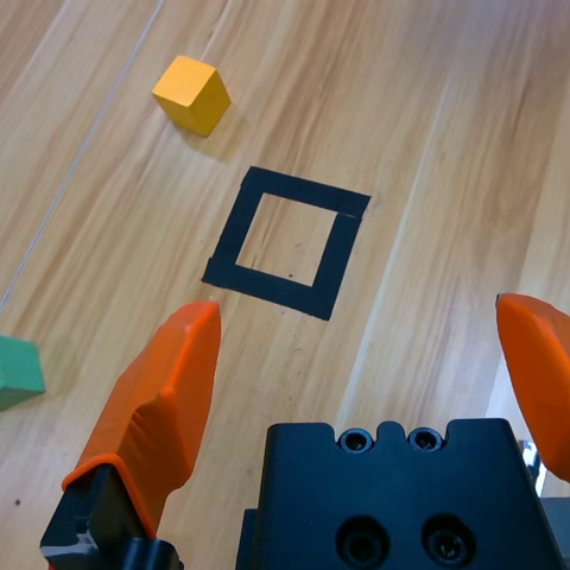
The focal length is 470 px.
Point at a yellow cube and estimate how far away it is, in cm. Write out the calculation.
Pixel: (190, 92)
Opposite edges: (174, 122), (211, 66)
Span in the image = sqrt((211 - 174)^2 + (122 - 66)^2) = 67 px
Real span: about 5.6 cm
Distance = focal length * real span / span in the image = 470 * 5.6 / 67 = 39.3 cm
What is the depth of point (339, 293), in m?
0.338
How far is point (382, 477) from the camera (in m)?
0.072
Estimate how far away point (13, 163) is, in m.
0.410
